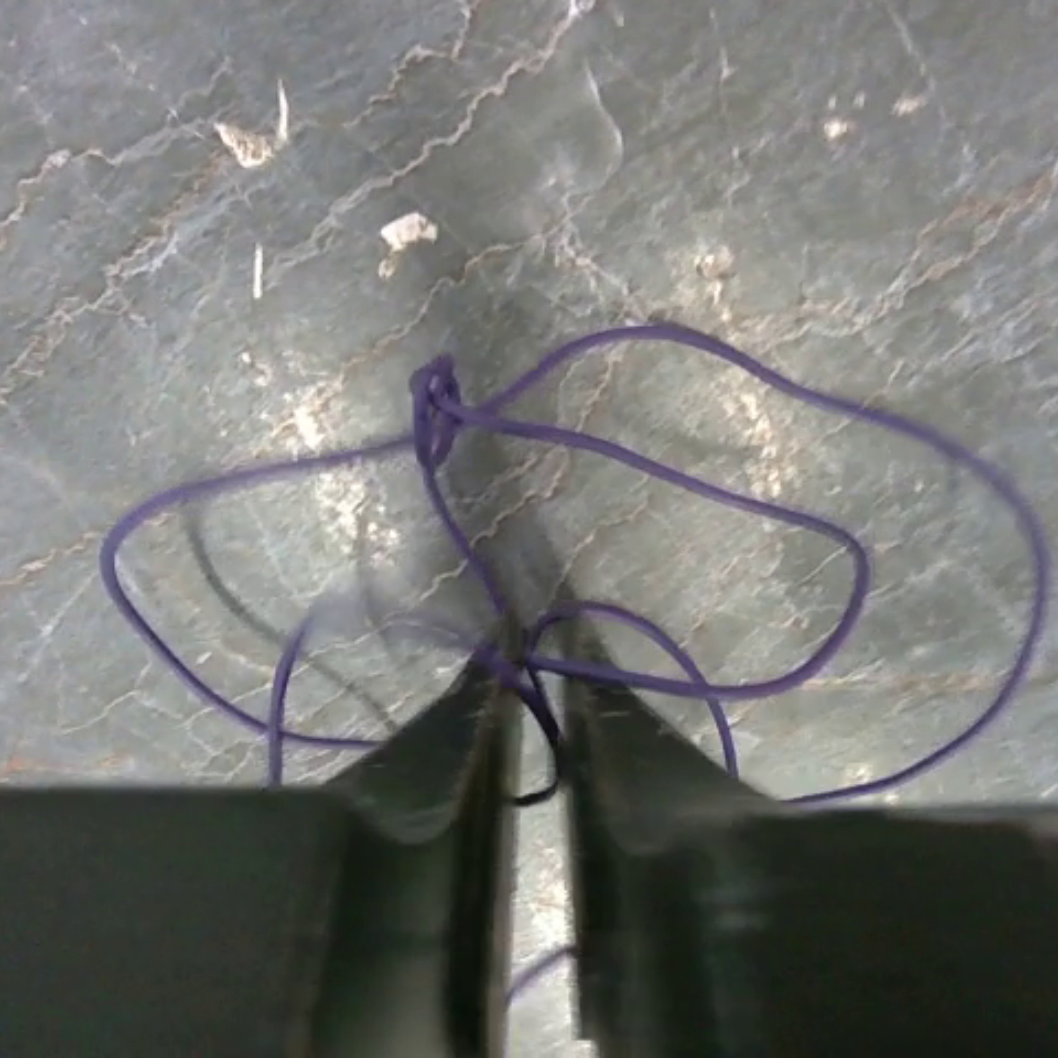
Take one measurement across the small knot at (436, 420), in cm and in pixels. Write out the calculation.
Physical size ≈ 1.7 cm
Edge pixels: (434, 360), (439, 464)
Apparent size = √((439 - 434)² + (464 - 360)²) = 104 px
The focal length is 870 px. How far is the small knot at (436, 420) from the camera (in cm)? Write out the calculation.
Distance = focal length · physical size / apparent size = 870 · 1.7 / 104 = 14.2 cm
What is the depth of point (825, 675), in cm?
15.7
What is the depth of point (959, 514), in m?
0.147
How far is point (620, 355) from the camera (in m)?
0.135
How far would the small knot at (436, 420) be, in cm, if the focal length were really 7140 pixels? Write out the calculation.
Distance = focal length · physical size / apparent size = 7140 · 1.7 / 104 = 116.7 cm
